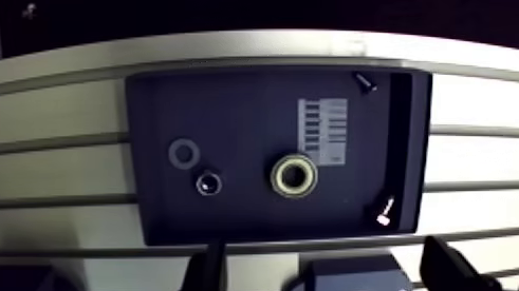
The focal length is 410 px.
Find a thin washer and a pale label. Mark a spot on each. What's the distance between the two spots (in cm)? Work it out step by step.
Thin washer: pixel (184, 152), depth ≈ 29.2 cm
Pale label: pixel (325, 128), depth ≈ 29.0 cm
Difference across the image ≈ 10.4 cm
Depth difference = 29.2 − 29.0 = 0.2 cm
Total distance = √(difference across the image² + depth difference²) = √(10.4² + 0.2²) = 10.4 cm
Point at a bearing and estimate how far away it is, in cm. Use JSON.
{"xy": [293, 173], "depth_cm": 29.8}
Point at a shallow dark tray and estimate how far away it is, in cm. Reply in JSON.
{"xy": [232, 107], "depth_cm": 28.1}
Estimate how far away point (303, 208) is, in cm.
31.4
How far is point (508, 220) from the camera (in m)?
0.335
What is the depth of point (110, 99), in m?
0.281
